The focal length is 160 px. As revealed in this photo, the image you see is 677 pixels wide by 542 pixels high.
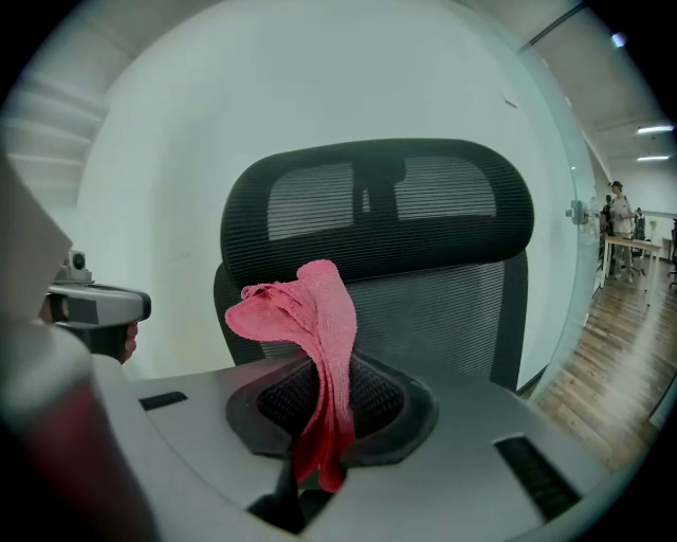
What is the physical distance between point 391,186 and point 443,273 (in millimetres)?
140

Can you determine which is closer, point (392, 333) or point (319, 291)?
point (319, 291)

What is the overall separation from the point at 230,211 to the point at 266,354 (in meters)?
0.203

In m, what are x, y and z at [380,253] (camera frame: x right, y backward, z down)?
(0.046, -0.176, -0.017)

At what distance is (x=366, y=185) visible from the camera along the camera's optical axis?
0.527 feet

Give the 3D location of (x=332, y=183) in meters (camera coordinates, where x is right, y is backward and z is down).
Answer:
(-0.007, -0.160, -0.091)

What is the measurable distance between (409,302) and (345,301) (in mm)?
150

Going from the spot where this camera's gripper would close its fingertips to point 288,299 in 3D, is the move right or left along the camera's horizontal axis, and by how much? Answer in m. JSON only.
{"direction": "left", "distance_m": 0.026}

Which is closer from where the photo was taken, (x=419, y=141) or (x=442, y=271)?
(x=419, y=141)

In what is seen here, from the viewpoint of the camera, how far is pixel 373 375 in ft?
0.229

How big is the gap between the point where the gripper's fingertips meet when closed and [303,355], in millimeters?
25

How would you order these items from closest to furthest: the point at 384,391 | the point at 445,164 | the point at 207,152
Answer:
1. the point at 384,391
2. the point at 445,164
3. the point at 207,152

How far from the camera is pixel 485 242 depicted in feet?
0.500

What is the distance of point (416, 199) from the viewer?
6.16 inches

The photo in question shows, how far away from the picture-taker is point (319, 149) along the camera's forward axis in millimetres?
165

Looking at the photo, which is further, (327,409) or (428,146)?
(428,146)

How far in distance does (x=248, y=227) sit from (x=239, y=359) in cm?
20.4

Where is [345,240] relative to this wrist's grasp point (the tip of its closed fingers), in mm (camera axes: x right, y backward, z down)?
(14, -61, -82)

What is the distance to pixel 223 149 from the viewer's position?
0.847ft

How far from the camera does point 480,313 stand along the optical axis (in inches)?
7.86

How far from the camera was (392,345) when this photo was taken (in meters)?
0.205

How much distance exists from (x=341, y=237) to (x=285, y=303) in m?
0.093

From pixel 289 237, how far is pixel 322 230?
0.034 m

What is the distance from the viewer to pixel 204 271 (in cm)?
29.8

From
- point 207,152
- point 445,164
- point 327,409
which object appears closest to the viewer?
point 327,409

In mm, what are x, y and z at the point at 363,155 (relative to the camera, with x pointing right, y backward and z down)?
(28, -161, -131)

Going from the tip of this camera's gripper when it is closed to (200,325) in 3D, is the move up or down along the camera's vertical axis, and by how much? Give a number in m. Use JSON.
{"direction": "down", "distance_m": 0.091}
